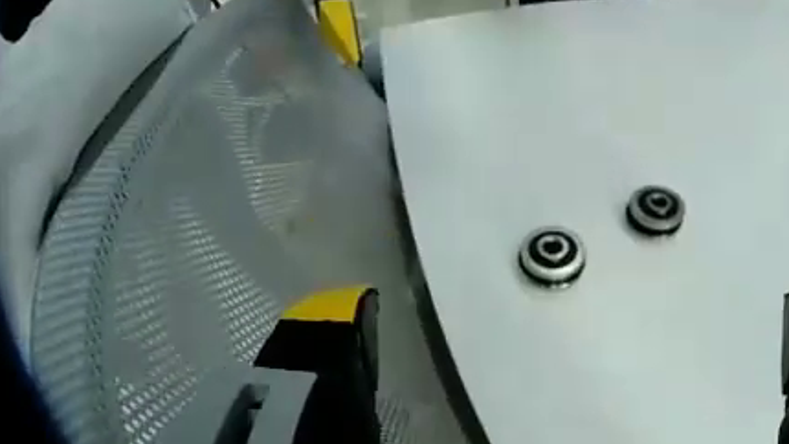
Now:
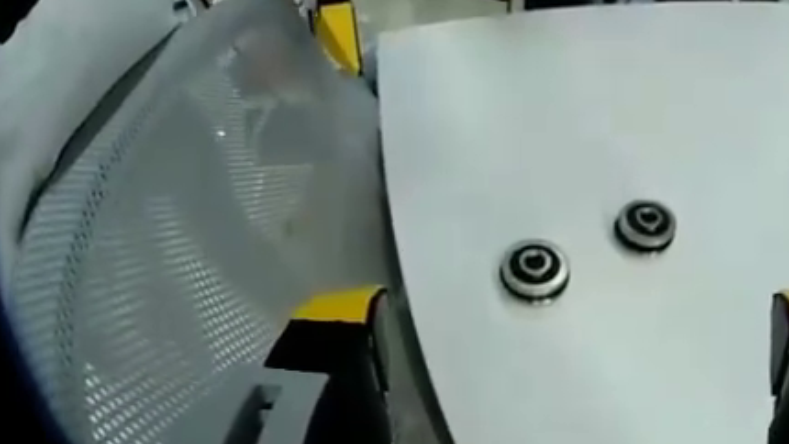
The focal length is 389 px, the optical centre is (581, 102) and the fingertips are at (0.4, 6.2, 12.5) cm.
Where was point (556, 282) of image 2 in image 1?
[573, 267]
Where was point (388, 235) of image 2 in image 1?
[403, 227]
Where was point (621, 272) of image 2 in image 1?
[633, 256]
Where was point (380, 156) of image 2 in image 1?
[391, 151]
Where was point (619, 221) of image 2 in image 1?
[630, 206]
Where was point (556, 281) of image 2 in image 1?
[574, 266]
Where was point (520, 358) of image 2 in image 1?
[539, 343]
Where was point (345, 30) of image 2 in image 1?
[345, 24]
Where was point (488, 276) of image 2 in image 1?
[507, 262]
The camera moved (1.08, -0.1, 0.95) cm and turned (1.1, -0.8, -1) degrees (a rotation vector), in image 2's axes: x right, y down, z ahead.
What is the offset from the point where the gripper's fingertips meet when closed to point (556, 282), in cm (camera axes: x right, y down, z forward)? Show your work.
Match in image 1: (573, 267)
Lens distortion: too large to triangulate
Depth by eye ≈ 21.3 cm
Right of the camera ≈ -1.5 cm
Down from the camera ≈ 10.7 cm
From the fingertips = (right, down, depth) - fingertips = (-1.5, 10.7, 21.3) - (0.4, 6.2, 12.5) = (-1.9, 4.5, 8.8) cm
If I closed now, would that point be between the fingertips? no
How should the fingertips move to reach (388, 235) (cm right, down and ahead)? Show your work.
Match in image 1: (403, 227)
Lens distortion: too large to triangulate
Depth by eye ≈ 25.7 cm
Right of the camera ≈ -14.7 cm
Down from the camera ≈ 10.1 cm
From the fingertips = (right, down, depth) - fingertips = (-14.7, 10.1, 25.7) - (0.4, 6.2, 12.5) = (-15.1, 3.9, 13.2) cm
If I closed now, would that point be between the fingertips? no
